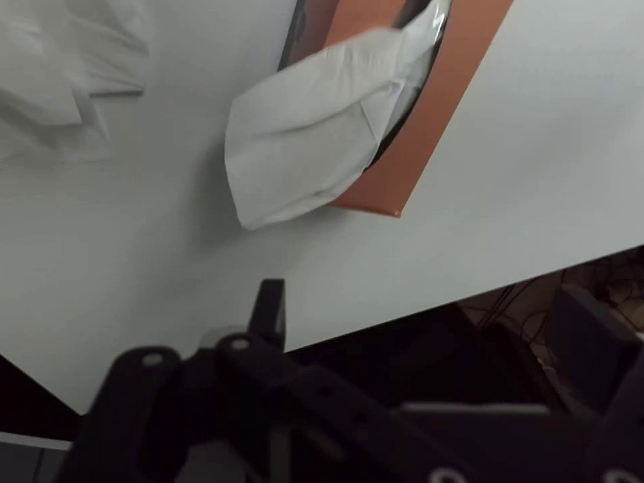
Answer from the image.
Please give distance of the spot at pixel (x=571, y=55) from the box at (x=458, y=74).
(1) 0.330 meters
(2) 0.218 meters
2
What depth does the camera see the box at (x=458, y=74) at?
(1) 0.665 meters
(2) 0.356 meters
(3) 2.316 meters
(4) 1.241 meters
2
Work out which of the spot at pixel (x=172, y=275) and the spot at pixel (x=128, y=149) is closer to the camera.
(1) the spot at pixel (x=172, y=275)
(2) the spot at pixel (x=128, y=149)
2
Could you estimate how far the spot at pixel (x=475, y=47) is from the camera?
(1) 0.683 meters
(2) 0.961 meters
(3) 0.346 meters
(4) 0.486 meters
3
What is the depth separation between the spot at pixel (x=489, y=34) and the spot at pixel (x=149, y=21), the farther of the two?
(1) 0.045 meters
(2) 0.071 meters
(3) 0.029 meters
2
What's the distance between the spot at pixel (x=128, y=149) and the spot at pixel (x=172, y=275)?
(1) 0.179 meters
(2) 0.388 meters
1
Would the spot at pixel (x=369, y=111) be more than 0.2 meters from the camera in this shot?
(1) Yes
(2) No
1
